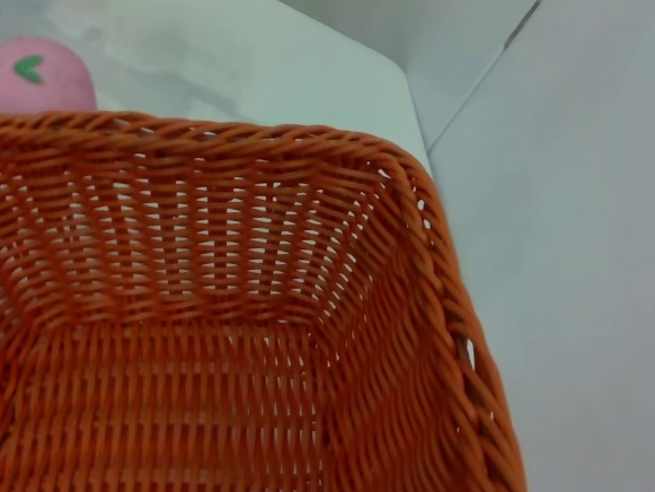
### Tell me the distance from the camera to point (126,248).
Options: 7.1 cm | 3.4 cm | 31.9 cm | 15.1 cm
31.9 cm

### Distance of the orange basket at pixel (183,339) from the lens?
Options: 107.9 cm | 35.1 cm | 61.6 cm | 20.0 cm
35.1 cm

### Please report the distance between the lens and point (515,130).
Options: 25.8 cm | 101.3 cm | 51.1 cm
51.1 cm

### How far off is point (290,277) from whoever took this picture?
Options: 17.1 cm | 35.4 cm | 8.3 cm | 4.0 cm
35.4 cm

### Report the depth value at point (176,271).
Options: 33.7 cm | 133.2 cm | 67.0 cm | 264.7 cm
33.7 cm

### What's the spatial distance between the orange basket at pixel (183,339) and point (239,359)?
Options: 4.9 cm | 1.9 cm | 3.1 cm
3.1 cm

